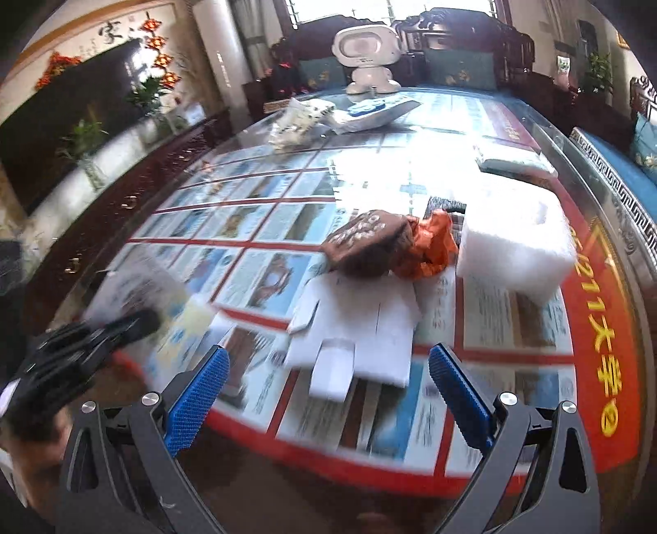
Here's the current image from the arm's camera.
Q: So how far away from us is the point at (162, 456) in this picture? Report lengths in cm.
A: It's roughly 4.1 cm from the lens.
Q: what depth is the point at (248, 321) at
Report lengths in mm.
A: Close to 195 mm.
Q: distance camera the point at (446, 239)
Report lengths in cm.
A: About 16.2 cm.
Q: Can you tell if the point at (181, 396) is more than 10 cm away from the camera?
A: no
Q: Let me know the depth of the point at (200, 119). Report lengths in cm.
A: 156.9 cm from the camera.
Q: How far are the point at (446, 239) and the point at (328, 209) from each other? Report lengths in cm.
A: About 14.8 cm apart.
